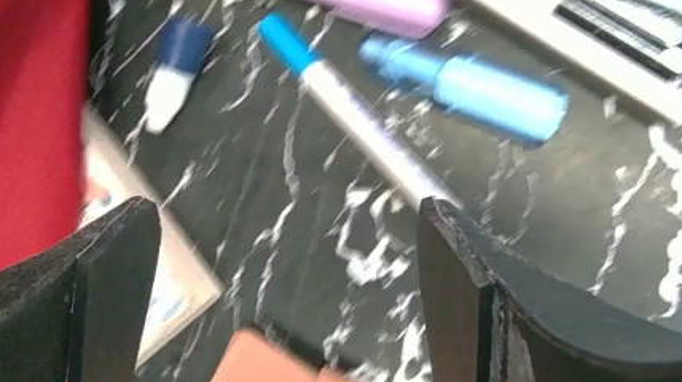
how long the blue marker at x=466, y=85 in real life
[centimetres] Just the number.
8.5
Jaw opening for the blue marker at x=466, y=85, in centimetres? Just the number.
2.2
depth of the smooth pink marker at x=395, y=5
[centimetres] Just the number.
27.6
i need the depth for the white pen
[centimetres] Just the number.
29.2
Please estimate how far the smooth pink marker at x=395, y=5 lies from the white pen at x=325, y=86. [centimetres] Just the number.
4.5
